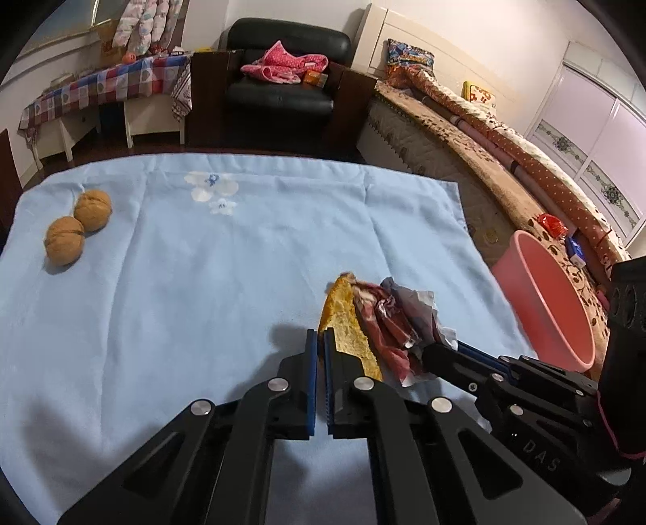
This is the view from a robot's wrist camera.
* **lens-to-point (x=307, y=311) distance (m):** 0.154
* **point (x=244, y=416) observed depth (m):** 0.061
* **nearer to lens (point (x=300, y=134) / point (x=112, y=255)):** point (x=112, y=255)
* **distance camera to point (x=195, y=133) (m):** 1.019
* **est. distance point (x=300, y=134) to point (x=112, y=255) (m):** 1.228
* **dist point (x=195, y=133) to point (x=343, y=213) (m):** 1.244
* **point (x=343, y=213) camera range (m):** 0.222
* **point (x=229, y=248) range from camera (m):** 0.165
